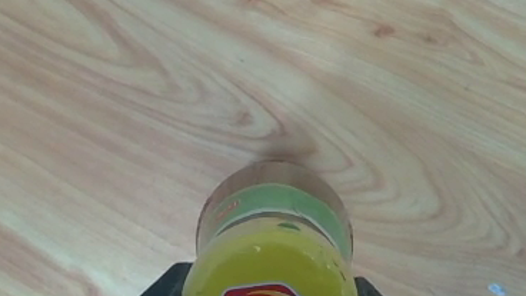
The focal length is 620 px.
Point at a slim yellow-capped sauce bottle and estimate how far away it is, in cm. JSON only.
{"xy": [268, 293], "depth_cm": 11.1}
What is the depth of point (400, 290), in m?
0.302
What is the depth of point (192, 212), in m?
0.303
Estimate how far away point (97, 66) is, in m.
0.298
